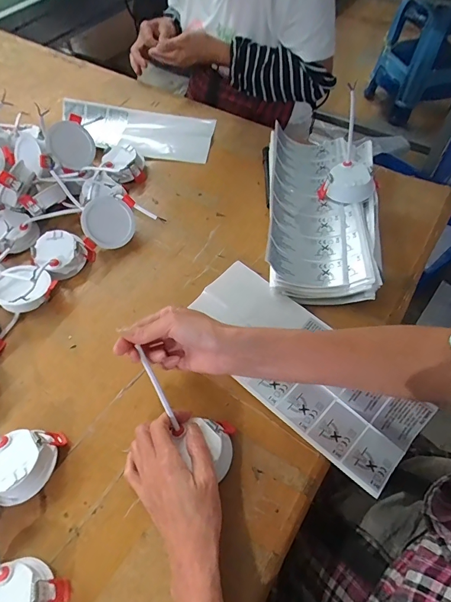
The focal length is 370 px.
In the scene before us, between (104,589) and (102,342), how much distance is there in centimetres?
25.2

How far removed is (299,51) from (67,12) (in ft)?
3.862

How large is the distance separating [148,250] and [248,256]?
14.9 cm

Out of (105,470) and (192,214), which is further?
(192,214)

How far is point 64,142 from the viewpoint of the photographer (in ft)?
1.919

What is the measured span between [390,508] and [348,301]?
9.32 inches

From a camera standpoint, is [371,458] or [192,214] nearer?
[371,458]

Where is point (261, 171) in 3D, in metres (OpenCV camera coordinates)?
(0.061, -0.221, 0.639)

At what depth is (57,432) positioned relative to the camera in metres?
0.407

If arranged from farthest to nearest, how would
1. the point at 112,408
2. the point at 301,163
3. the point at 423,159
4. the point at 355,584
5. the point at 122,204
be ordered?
the point at 423,159 > the point at 301,163 > the point at 122,204 > the point at 112,408 > the point at 355,584

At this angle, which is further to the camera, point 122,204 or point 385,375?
point 122,204

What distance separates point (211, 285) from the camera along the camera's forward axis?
49.3cm

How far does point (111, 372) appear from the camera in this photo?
451 mm

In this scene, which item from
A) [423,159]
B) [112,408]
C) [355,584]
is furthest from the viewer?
[423,159]

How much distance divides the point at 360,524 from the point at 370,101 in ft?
8.579

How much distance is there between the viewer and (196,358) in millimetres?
383

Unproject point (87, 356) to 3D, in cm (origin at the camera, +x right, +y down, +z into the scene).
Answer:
(-17.2, 6.9, 46.4)

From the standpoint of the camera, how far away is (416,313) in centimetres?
141.9

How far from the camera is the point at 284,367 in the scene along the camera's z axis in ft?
1.217

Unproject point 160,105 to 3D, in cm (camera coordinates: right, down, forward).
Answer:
(-13.5, -40.2, 77.0)

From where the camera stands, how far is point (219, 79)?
87.5cm

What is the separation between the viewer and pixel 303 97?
0.811 metres

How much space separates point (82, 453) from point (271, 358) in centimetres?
22.9
